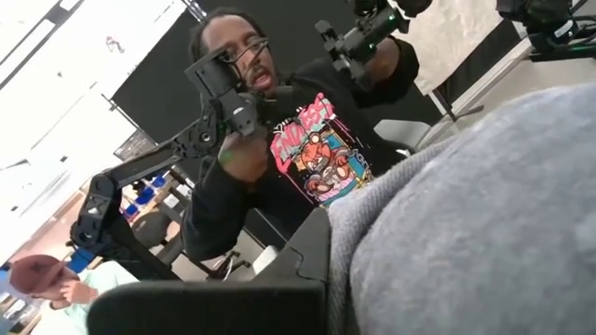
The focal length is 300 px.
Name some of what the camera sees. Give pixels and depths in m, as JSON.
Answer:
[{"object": "black shirt", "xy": [307, 140], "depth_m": 0.759}]

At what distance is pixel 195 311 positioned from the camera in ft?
0.11

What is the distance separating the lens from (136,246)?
1.699ft

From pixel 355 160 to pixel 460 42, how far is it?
199.3cm

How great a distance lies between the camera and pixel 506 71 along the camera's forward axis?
2.24m

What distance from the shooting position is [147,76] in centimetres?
182.7

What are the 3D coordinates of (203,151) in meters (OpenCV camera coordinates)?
(-0.163, -0.031, 0.504)

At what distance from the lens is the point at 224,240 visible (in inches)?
24.76

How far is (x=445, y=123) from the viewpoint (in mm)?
2316

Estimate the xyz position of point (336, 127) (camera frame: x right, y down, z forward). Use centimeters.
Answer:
(9.3, -10.9, 76.4)

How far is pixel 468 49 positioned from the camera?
2228mm

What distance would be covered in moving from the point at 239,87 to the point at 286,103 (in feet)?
0.87

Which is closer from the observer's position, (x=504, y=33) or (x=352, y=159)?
(x=352, y=159)

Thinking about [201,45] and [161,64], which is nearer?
[201,45]

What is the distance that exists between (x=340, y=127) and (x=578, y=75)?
184.0cm

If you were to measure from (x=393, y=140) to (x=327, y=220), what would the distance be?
2.931 ft

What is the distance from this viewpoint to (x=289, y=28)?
6.331ft
